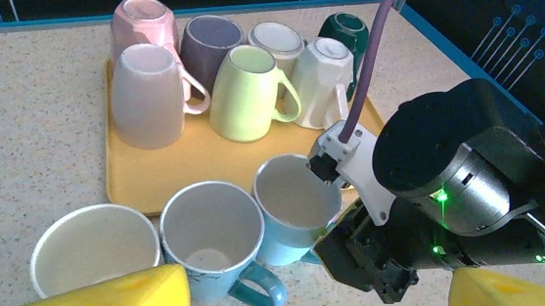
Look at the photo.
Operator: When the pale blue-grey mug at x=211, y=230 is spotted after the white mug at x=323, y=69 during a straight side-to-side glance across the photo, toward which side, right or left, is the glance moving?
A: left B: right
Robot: A: left
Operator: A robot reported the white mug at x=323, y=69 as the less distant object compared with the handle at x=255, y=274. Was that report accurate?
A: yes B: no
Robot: B: no
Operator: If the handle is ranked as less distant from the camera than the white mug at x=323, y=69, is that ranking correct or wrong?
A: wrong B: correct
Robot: B: correct
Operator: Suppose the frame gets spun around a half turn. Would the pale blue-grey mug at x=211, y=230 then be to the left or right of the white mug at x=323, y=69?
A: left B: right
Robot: B: right
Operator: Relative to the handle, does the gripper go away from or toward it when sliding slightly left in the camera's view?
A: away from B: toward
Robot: B: toward
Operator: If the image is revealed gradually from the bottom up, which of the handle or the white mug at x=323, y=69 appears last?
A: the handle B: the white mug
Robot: B: the white mug
